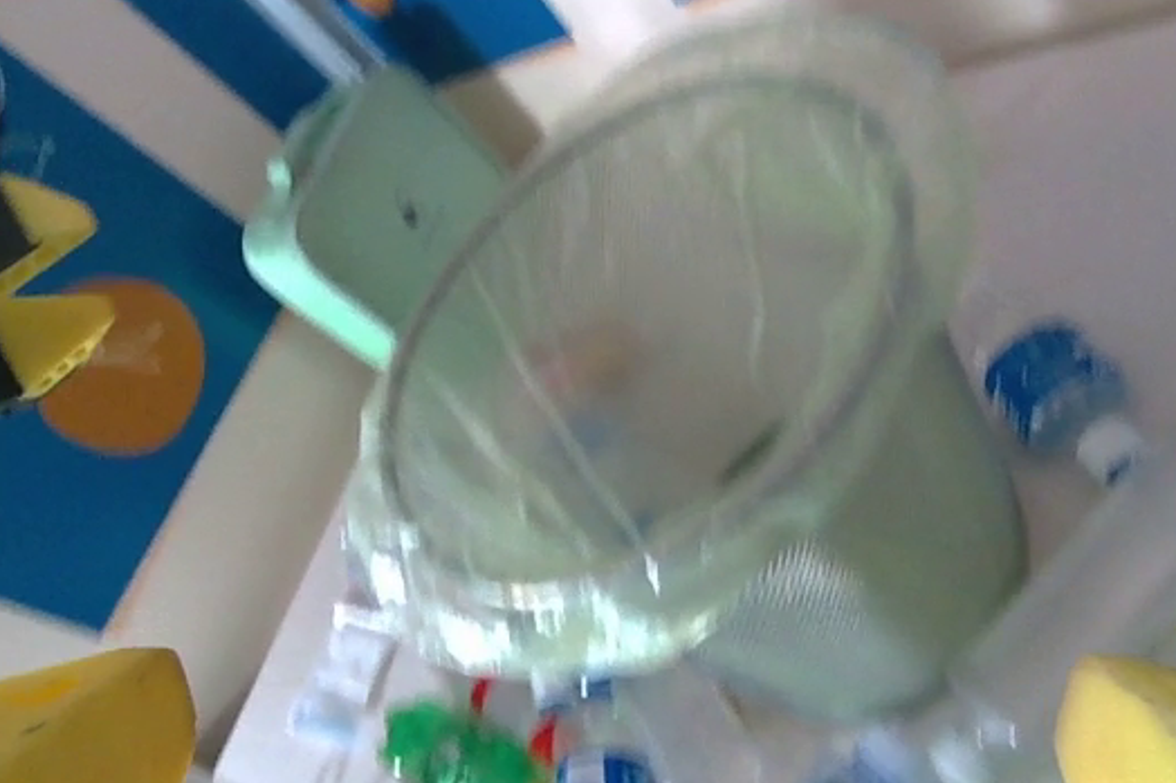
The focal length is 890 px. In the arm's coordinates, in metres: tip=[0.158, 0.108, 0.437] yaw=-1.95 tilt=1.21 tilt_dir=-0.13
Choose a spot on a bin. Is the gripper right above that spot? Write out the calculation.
Bin: pixel (887, 492)
Spot straight below the gripper: below the picture
Error right in the picture ≈ -0.025 m
Error up in the picture ≈ 0.150 m
Picture right, in the arm's axes = (cos(yaw), sin(yaw)) = (cos(-1.95), sin(-1.95)) = (-0.370, -0.929)
Picture up, in the arm's axes = (-sin(yaw), cos(yaw)) = (0.929, -0.370)
Move = error right · picture right + error up · picture up = -0.025 · (-0.370, -0.929) + 0.150 · (0.929, -0.370) = (0.149, -0.032) m
Target = tip + move = (0.158, 0.108) + (0.149, -0.032) = (0.307, 0.076) m
Distance to move = √(0.149² + (-0.032)²) = 0.152 m
Lined up (within 0.02 m)? 0.152 ≥ 0.02, so no
